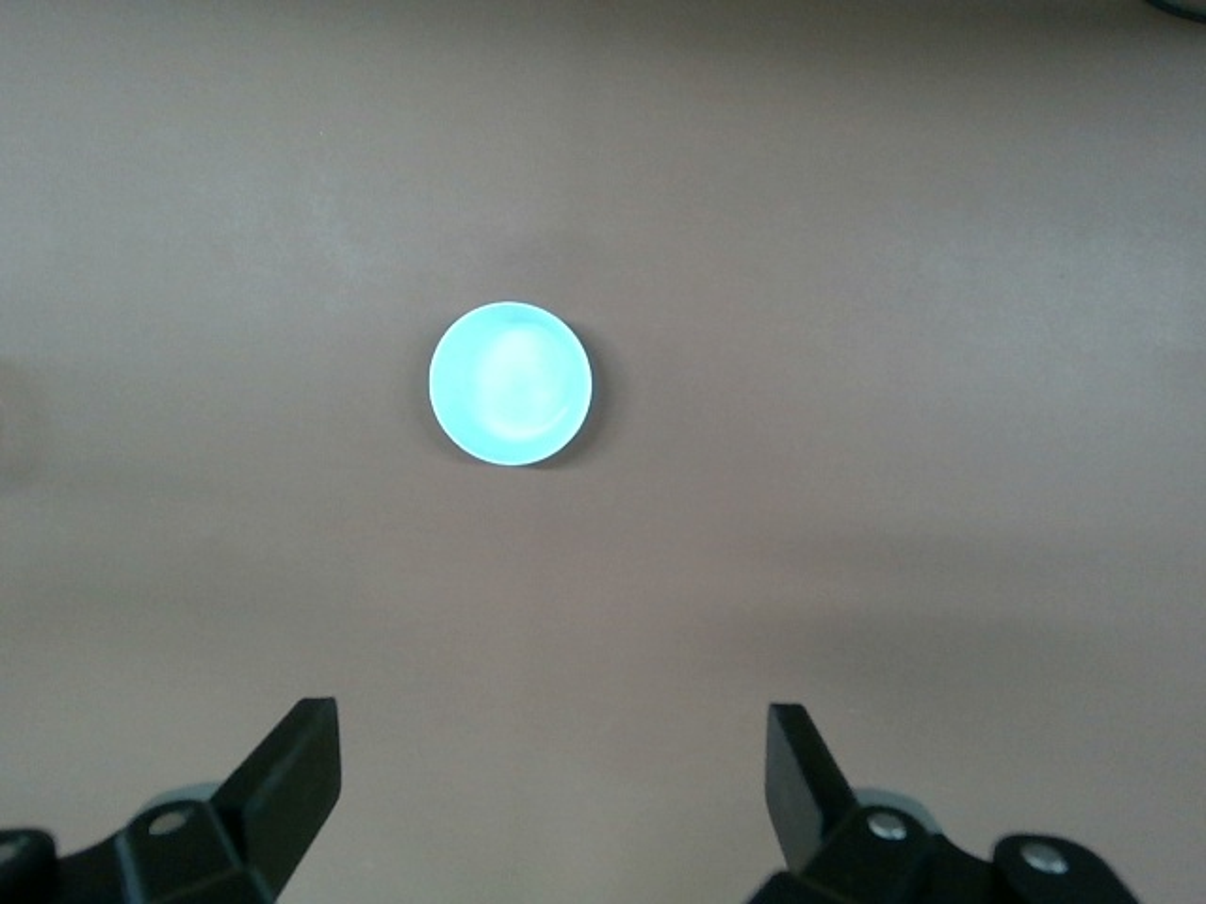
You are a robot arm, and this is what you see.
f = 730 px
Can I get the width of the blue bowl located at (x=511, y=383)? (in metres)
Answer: 0.123
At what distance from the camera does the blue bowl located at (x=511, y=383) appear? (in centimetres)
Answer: 57.7
